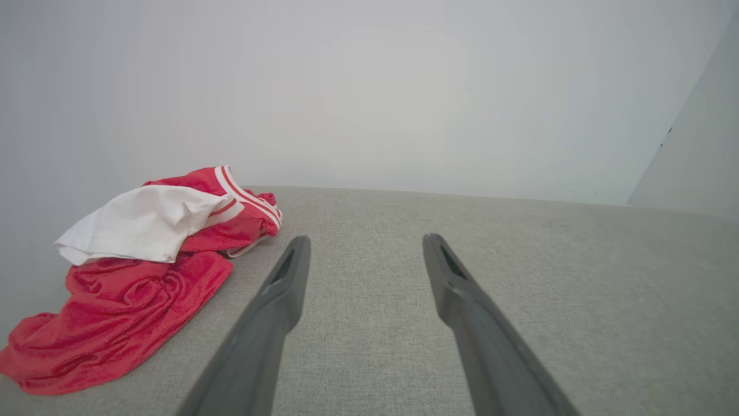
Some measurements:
### Guess how far the spot at pixel (243, 32) is from the lens.
49.1 cm

### quick q: the wall at (369, 86) under 30 cm from the cam? Reply YES or NO.
NO

### How much more remote from the camera is the spot at pixel (416, 137) than the spot at pixel (541, 239)?
26.6 cm

### How far is the wall at (369, 86) from the spot at pixel (405, 398)?
50.0 cm

### hey which is further back, the spot at pixel (525, 101) or the spot at pixel (492, 214)
the spot at pixel (525, 101)

### Tell me the distance from the viewpoint to the spot at pixel (405, 398).
19.6 cm

### Along the viewing direction, how far away is the spot at pixel (459, 292)?
7.5 cm

### Could you tell me how far apart the spot at pixel (525, 101) and the spot at pixel (541, 239) really are?
36.8 cm

